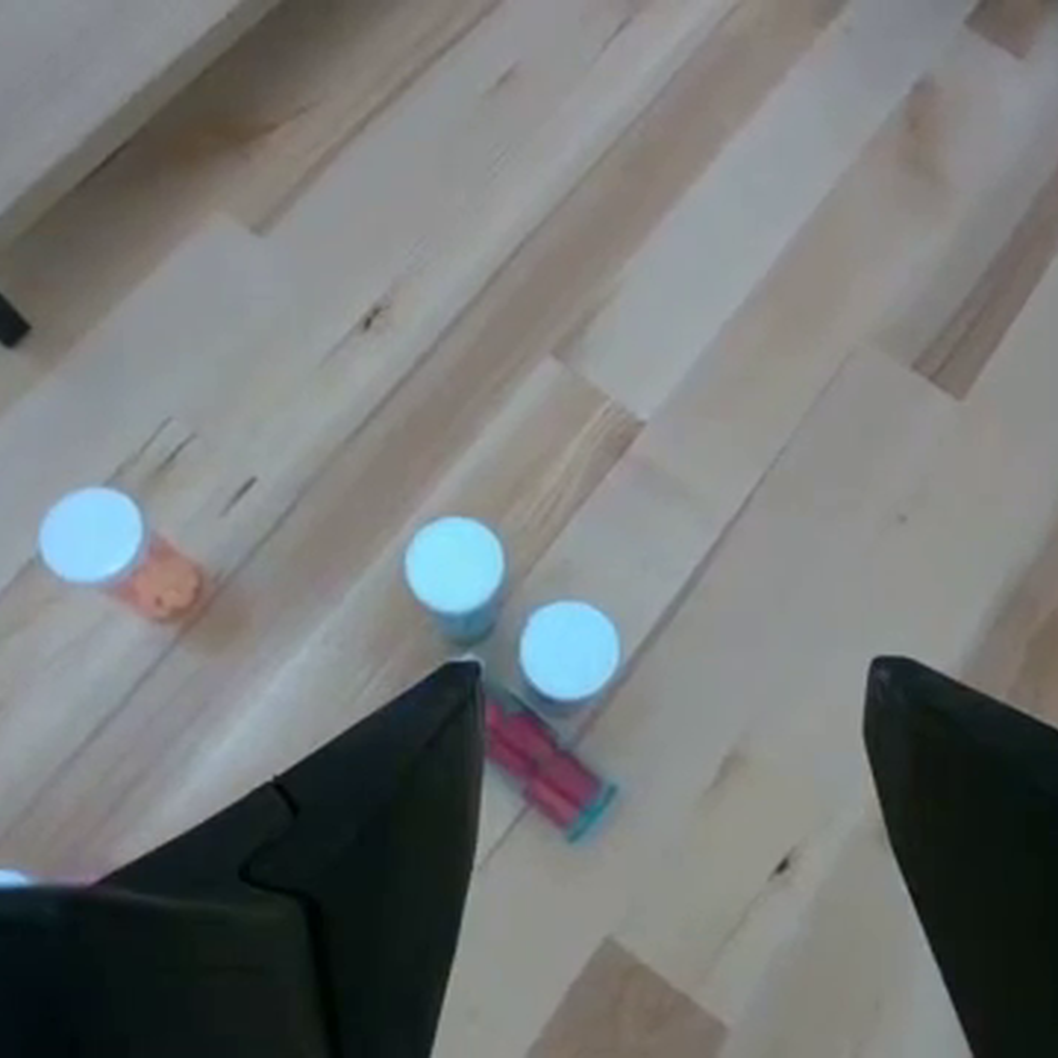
> how wide is the white cap @ (92,533), more than 4 cm? Format: JSON
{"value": false}
